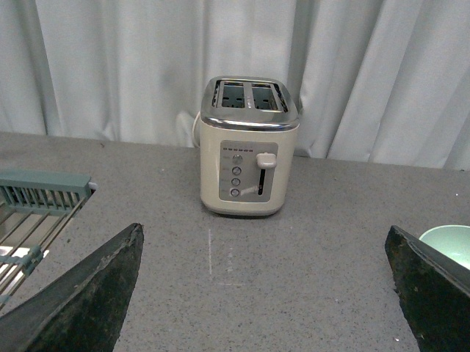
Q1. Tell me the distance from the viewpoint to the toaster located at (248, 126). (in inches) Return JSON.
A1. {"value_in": 16.1}

